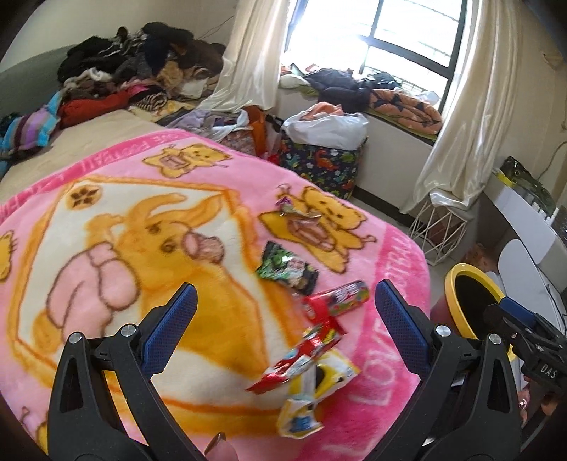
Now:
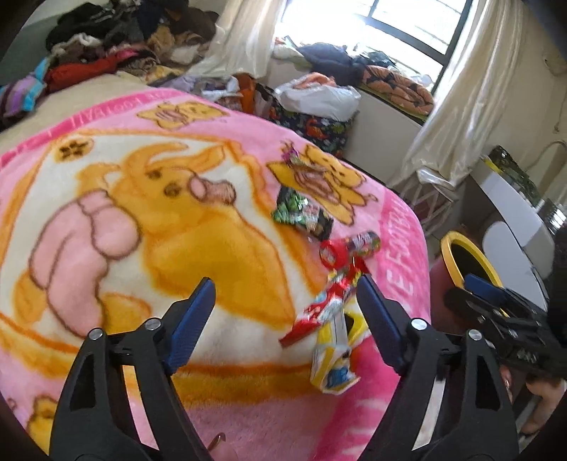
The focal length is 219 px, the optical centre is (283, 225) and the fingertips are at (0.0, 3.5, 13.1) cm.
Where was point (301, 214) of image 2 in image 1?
[285, 270]
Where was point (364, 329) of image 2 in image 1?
[334, 382]
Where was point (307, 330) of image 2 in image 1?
[276, 383]
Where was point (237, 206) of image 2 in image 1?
[225, 263]
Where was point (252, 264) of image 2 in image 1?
[233, 320]
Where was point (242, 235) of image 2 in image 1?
[226, 293]
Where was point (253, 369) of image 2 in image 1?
[227, 409]
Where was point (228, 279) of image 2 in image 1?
[211, 332]
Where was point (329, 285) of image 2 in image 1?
[302, 342]
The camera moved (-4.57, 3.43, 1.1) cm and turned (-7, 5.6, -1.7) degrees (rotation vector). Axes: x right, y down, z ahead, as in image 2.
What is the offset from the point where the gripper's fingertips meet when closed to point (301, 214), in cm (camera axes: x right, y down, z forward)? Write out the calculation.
Same point in image 1: (285, 270)
Lens distortion: small
Without the rotation = (285, 270) rotated by (7, -5.6, 1.7) degrees = (263, 242)
Shift in x = 263 - 301 = -38 px
Pixels from centre = 263 - 283 = -20 px
Depth = (focal length × move right - pixels from centre × move ahead) / shift = (219 × (-4.57) - (-20) × 1.1) / (-38) = (-1000.83 - (-22)) / (-38) = -978.83 / (-38) = 25.8 cm
Right of the camera = (x - centre x) × depth / focal length = (301 - 283) × 25.8 / 219 = 2.1 cm
Down from the camera = (y - centre y) × depth / focal length = (214 - 225) × 25.8 / 219 = -1.3 cm
Offset = (right, down, depth) - fingertips = (2.1, -1.3, 25.8) - (0.0, 3.5, 13.1) = (2.1, -4.8, 12.7) cm
Would closing now pinch that exact spot? no
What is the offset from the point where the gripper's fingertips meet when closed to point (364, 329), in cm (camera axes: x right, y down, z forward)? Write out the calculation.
Same point in image 1: (334, 382)
Lens distortion: significant, but it mostly cancels in the depth
Without the rotation = (334, 382) rotated by (7, -5.6, 1.7) degrees = (305, 344)
Shift in x = 305 - 364 = -59 px
Pixels from centre = 305 - 283 = 22 px
Depth = (focal length × move right - pixels from centre × move ahead) / shift = (219 × (-4.57) - 22 × 1.1) / (-59) = (-1000.83 - 24.2) / (-59) = -1025.03 / (-59) = 17.4 cm
Right of the camera ≈ 7.4 cm
Down from the camera ≈ 9.6 cm
Offset = (right, down, depth) - fingertips = (7.4, 9.6, 17.4) - (0.0, 3.5, 13.1) = (7.4, 6.1, 4.3) cm
Would closing now pinch that exact spot? no
